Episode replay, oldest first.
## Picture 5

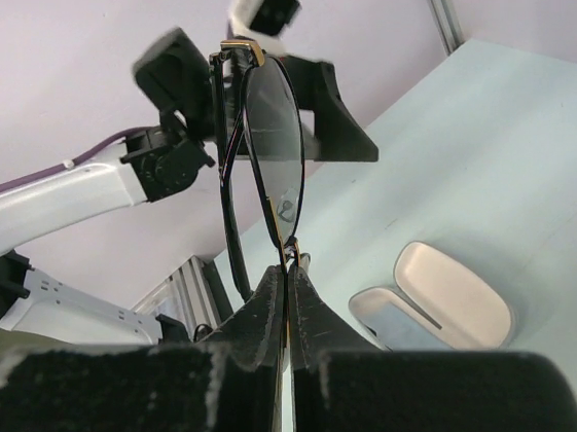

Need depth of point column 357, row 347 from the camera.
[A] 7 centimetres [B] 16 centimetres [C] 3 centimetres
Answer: [A] 7 centimetres
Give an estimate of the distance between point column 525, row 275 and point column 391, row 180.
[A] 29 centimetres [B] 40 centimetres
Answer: [A] 29 centimetres
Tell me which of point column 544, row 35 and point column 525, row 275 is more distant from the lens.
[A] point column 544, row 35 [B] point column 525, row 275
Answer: [A] point column 544, row 35
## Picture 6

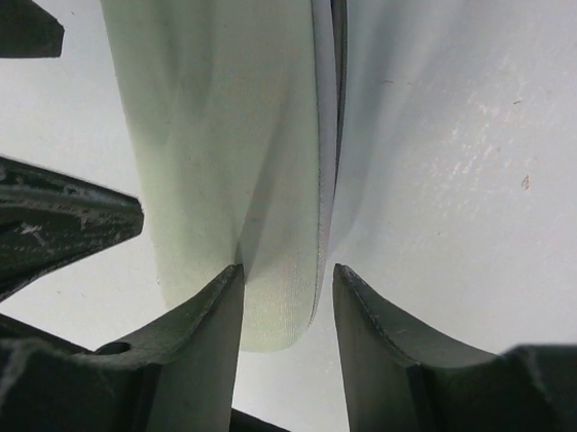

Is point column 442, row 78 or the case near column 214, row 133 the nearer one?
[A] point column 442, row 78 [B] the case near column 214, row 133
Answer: [B] the case near column 214, row 133
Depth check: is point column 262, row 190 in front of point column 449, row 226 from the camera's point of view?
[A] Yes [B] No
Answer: [A] Yes
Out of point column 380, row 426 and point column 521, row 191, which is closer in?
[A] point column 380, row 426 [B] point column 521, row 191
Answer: [A] point column 380, row 426
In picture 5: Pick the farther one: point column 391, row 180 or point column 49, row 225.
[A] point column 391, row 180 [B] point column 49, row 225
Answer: [A] point column 391, row 180
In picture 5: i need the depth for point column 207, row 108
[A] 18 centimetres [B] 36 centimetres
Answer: [B] 36 centimetres
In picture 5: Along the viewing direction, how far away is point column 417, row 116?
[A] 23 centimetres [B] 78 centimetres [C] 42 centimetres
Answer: [B] 78 centimetres
